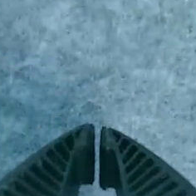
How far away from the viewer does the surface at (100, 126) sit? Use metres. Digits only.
0.137
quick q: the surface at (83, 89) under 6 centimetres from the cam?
no
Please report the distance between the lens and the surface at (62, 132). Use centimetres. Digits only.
13.7
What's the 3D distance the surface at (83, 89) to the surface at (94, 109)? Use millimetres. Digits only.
8
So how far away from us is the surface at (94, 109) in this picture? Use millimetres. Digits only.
137
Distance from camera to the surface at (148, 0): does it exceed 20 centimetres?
no
